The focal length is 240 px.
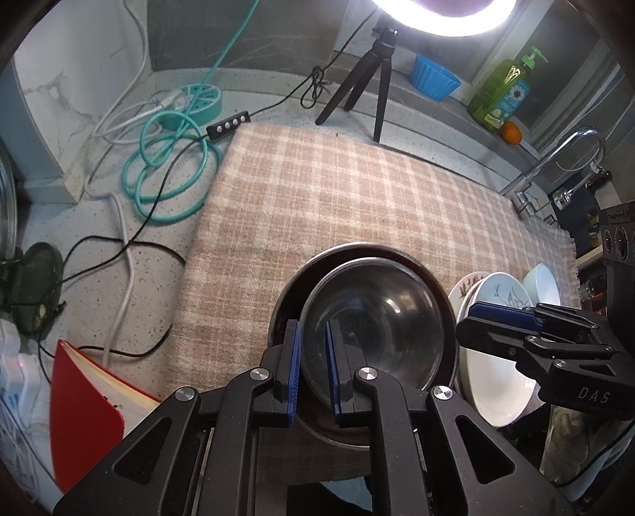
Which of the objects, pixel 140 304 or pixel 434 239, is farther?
pixel 434 239

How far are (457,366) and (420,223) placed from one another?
0.194m

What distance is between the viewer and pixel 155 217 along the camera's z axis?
0.234m

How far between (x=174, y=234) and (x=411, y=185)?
0.314 metres

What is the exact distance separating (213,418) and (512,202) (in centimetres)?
60.6

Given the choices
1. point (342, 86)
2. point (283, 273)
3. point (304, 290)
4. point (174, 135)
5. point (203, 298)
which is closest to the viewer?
point (304, 290)

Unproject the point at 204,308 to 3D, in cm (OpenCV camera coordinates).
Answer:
(-9.4, 3.8, 19.4)

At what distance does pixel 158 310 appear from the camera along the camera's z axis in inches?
8.12

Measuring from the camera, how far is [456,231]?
0.990 feet

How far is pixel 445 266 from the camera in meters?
0.274

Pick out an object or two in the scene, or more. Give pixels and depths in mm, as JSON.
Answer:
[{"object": "plaid cloth", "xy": [357, 190], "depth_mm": 283}, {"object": "steel bowl", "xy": [377, 317], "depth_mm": 162}, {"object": "bigger dark bowl", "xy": [286, 301], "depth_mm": 141}]

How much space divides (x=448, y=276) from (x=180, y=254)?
1.025ft

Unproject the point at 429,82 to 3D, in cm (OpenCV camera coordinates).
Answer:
(23.1, -36.1, 34.5)

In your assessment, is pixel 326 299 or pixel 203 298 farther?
pixel 203 298

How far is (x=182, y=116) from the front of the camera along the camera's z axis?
0.794 ft

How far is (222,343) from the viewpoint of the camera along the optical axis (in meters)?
0.188

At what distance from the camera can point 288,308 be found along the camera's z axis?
5.54 inches

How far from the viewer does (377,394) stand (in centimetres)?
6.7
